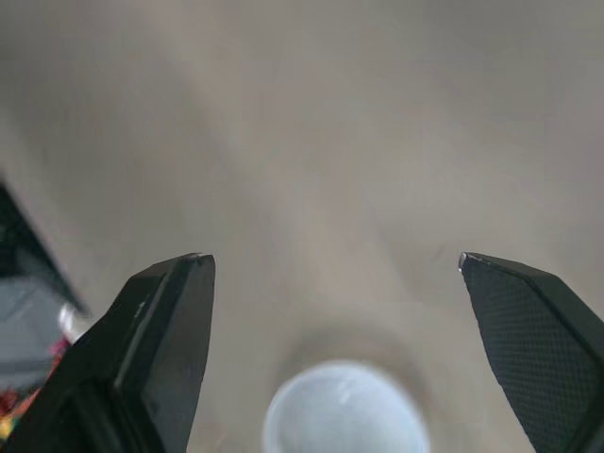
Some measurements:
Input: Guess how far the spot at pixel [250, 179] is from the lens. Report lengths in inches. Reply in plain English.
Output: 6.4 in or so.
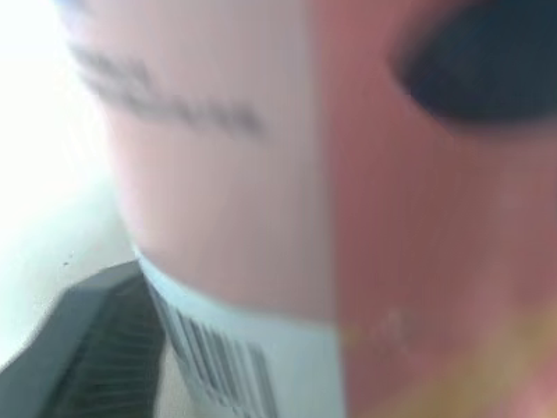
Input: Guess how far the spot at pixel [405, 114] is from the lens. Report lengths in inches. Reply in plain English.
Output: 1.5 in or so.
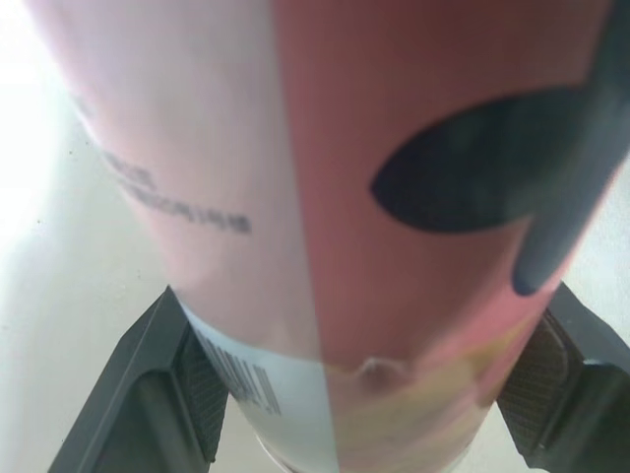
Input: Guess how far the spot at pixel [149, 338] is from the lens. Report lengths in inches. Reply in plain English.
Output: 2.4 in or so.
